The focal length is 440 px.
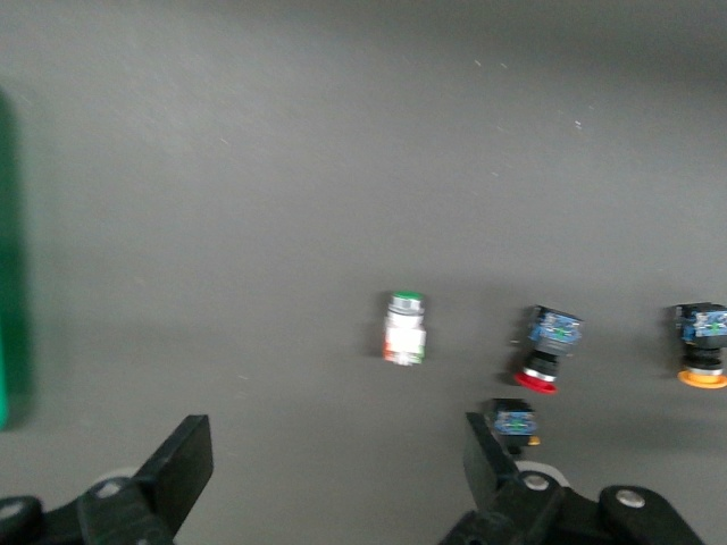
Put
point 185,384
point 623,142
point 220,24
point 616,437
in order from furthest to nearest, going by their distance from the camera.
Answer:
point 616,437
point 185,384
point 623,142
point 220,24

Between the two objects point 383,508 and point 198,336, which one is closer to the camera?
point 198,336

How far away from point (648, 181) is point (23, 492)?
693mm

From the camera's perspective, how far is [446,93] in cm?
38.5

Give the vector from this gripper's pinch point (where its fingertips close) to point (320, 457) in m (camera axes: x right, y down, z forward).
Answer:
(-0.038, 0.125, 0.292)

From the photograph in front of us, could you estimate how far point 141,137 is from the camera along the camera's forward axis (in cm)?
38.4

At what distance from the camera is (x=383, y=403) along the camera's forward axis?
0.446 metres

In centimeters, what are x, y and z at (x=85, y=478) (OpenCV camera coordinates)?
(-29.2, 20.9, 45.2)

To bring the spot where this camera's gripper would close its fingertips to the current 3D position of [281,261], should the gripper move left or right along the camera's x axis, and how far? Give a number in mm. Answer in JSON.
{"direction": "left", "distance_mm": 70}

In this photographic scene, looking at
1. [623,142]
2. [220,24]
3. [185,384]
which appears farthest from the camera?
[185,384]

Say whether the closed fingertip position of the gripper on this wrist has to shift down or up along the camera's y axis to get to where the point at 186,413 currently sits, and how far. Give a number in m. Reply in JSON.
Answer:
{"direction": "down", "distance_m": 0.075}

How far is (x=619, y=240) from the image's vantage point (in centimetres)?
41.8

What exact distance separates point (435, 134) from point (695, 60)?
23.7 centimetres

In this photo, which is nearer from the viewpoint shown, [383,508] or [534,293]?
[534,293]

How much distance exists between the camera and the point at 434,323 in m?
0.430

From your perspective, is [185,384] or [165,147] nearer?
[165,147]

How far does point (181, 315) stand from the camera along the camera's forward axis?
419mm

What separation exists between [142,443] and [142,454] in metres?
0.013

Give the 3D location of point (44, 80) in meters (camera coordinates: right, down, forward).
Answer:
(-0.274, -0.168, 0.371)

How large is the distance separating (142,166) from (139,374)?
0.200m

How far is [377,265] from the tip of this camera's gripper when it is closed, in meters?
0.263

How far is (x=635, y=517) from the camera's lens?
0.091m

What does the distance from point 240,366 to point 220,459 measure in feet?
0.350

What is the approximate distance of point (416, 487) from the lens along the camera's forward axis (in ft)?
1.537

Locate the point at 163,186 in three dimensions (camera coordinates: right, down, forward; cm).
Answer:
(-18.3, -8.1, 39.3)

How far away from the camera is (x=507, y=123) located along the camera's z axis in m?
0.392

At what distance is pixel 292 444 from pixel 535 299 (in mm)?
286
